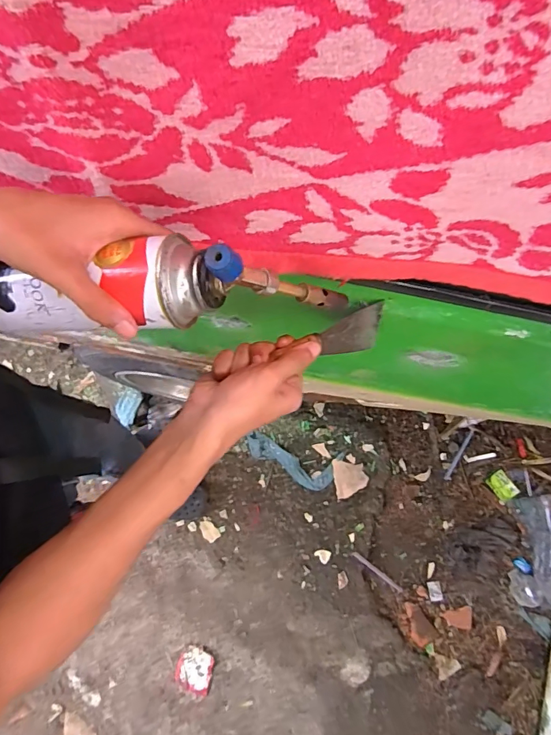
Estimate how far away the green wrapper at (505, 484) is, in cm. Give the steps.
Opposite edges: (492, 473), (512, 499)
Physical size ≈ 9.7 cm
Size in pixels = √((512 - 492)² + (499 - 473)²) = 33 px
Focal length ≈ 450 px
Depth = focal length × physical size / size in pixels = 450 × 9.7 / 33 = 132.3 cm
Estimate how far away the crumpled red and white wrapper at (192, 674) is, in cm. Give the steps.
Opposite edges: (194, 645), (194, 695)
Physical size ≈ 13.5 cm
Size in pixels = 695 - 645 = 50 px
Depth = focal length × physical size / size in pixels = 450 × 13.5 / 50 = 121.5 cm
